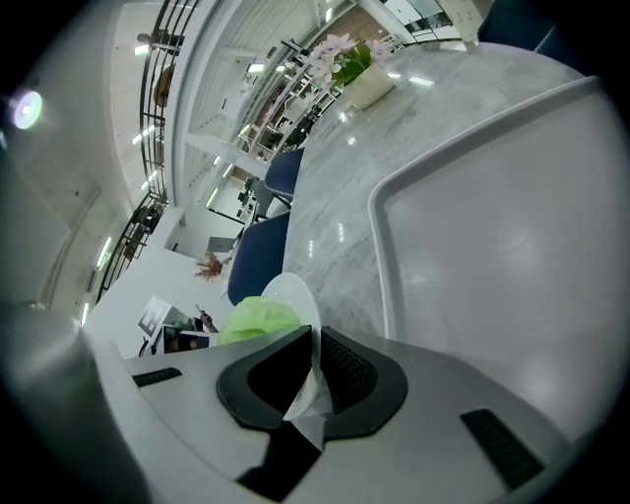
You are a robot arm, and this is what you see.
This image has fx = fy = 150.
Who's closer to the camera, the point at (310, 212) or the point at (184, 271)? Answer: point at (310, 212)
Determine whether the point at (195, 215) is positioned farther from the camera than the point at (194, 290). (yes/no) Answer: Yes
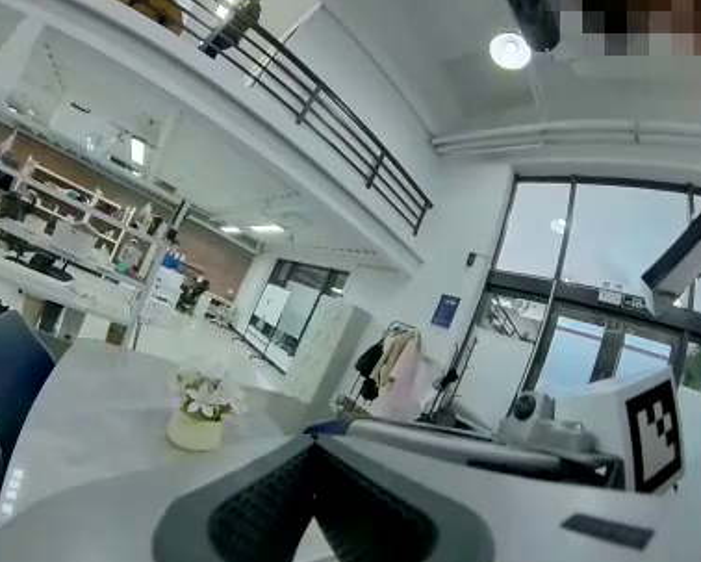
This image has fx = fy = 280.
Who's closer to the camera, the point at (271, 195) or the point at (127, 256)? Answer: point at (127, 256)
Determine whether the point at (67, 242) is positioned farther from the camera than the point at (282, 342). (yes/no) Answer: No
